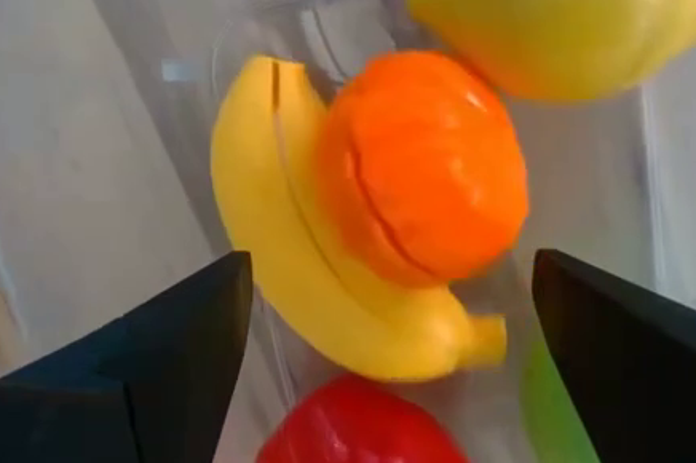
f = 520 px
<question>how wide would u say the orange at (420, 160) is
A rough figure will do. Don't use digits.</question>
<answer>two inches</answer>
